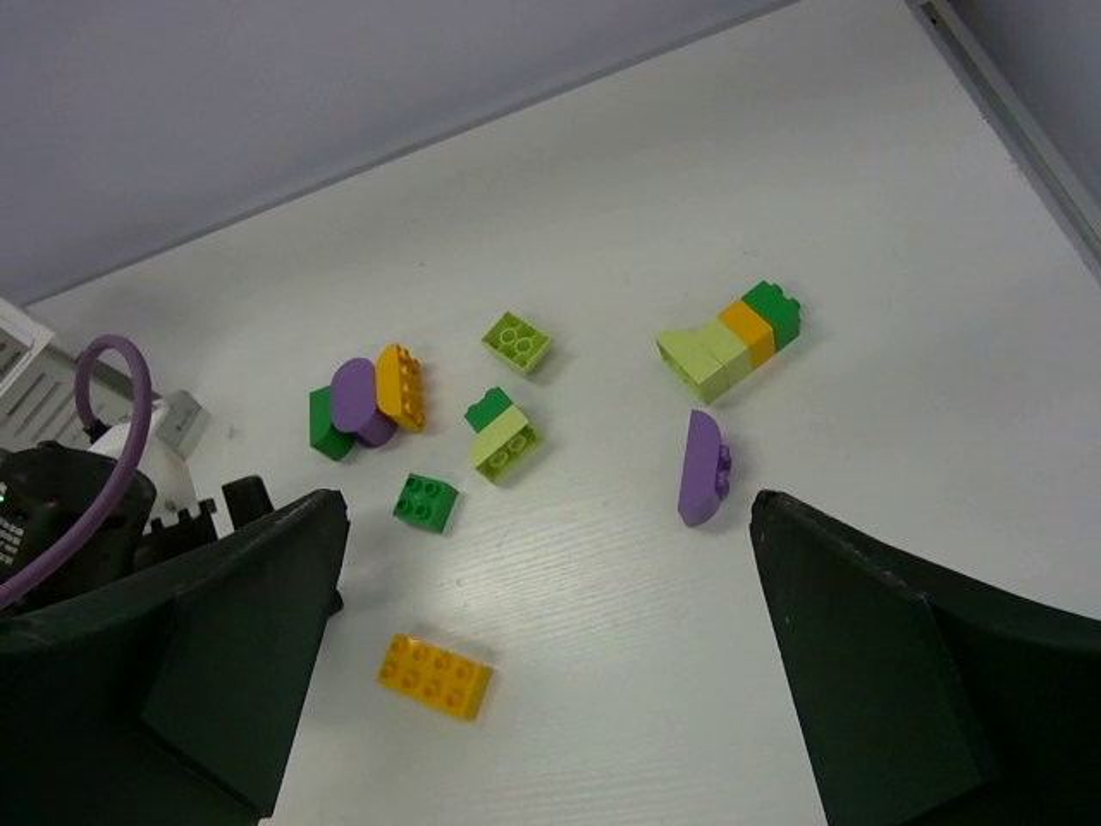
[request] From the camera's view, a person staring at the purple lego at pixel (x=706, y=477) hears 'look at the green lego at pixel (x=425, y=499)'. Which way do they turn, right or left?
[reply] left
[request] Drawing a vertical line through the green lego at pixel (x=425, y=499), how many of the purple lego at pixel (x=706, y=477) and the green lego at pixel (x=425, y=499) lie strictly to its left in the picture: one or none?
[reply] none
